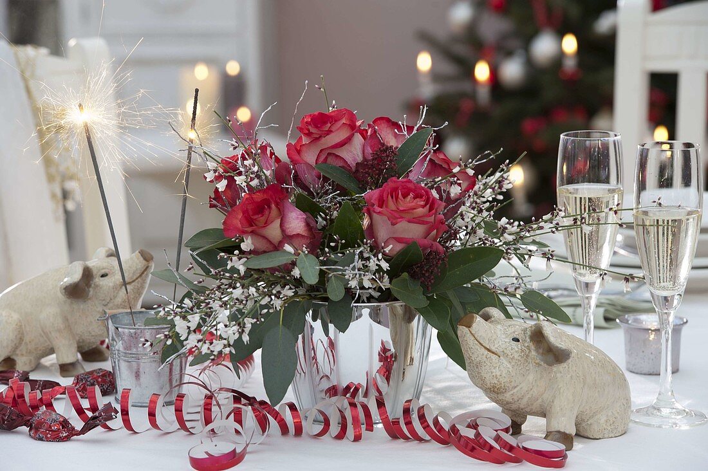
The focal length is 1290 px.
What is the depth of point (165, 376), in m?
1.066
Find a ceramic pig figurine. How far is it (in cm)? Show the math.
Position in the image: (545, 377)
Edge pixels: (457, 329), (629, 421)
Apparent span = sqrt((629 - 457)**2 + (421 - 329)**2) = 195 px
True span ~ 14.7 cm
Distance = focal length * true span / apparent span = 1290 * 14.7 / 195 = 97.2 cm
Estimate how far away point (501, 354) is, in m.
0.964
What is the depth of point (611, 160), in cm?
109.9
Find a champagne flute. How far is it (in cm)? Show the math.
Position in the image: (589, 210)
Edge pixels: (589, 341), (591, 131)
Apparent span = sqrt((591 - 589)**2 + (341 - 131)**2) = 210 px
True span ~ 18.0 cm
Distance = focal length * true span / apparent span = 1290 * 18.0 / 210 = 110.6 cm
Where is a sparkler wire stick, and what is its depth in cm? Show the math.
Position in the image: (106, 210)
Edge pixels: (78, 103), (134, 324)
Apparent span = sqrt((134 - 78)**2 + (324 - 103)**2) = 228 px
True span ~ 17.8 cm
Distance = focal length * true span / apparent span = 1290 * 17.8 / 228 = 100.7 cm
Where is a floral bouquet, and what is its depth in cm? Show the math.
Position in the image: (347, 240)
Edge pixels: (157, 274), (557, 212)
Apparent span = sqrt((557 - 157)**2 + (274 - 212)**2) = 405 px
True span ~ 31.1 cm
Distance = focal length * true span / apparent span = 1290 * 31.1 / 405 = 99.1 cm
